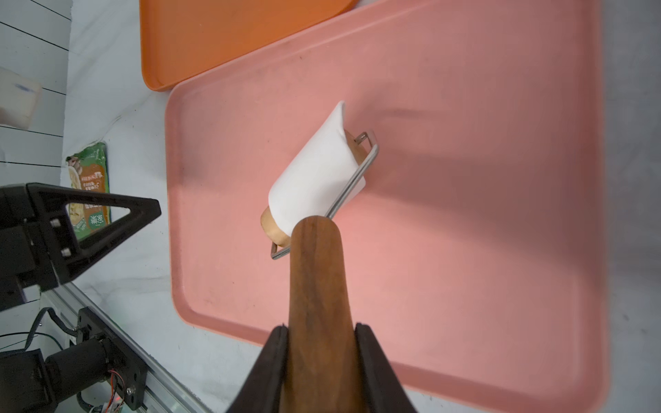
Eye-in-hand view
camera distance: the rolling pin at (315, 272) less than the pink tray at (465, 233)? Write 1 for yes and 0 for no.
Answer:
1
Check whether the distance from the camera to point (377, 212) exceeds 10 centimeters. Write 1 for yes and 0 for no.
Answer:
1
